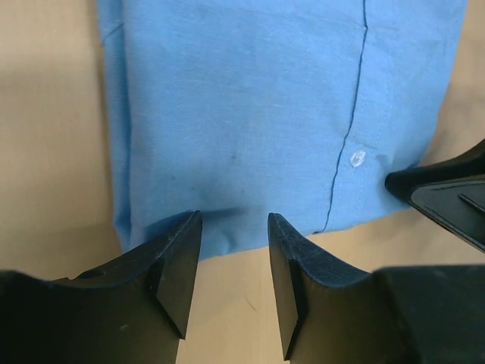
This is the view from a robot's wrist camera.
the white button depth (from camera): 207 mm
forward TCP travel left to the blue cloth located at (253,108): 44 mm
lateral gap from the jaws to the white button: 86 mm to the right
